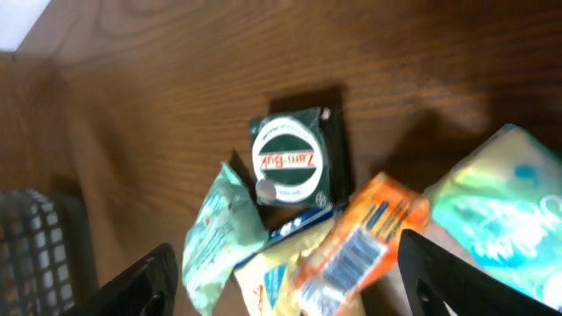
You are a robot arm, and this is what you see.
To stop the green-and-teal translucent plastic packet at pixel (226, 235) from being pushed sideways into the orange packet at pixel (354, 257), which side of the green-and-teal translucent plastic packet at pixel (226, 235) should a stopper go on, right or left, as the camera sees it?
right
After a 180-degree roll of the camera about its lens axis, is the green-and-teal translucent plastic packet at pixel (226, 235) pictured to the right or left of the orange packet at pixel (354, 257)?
right
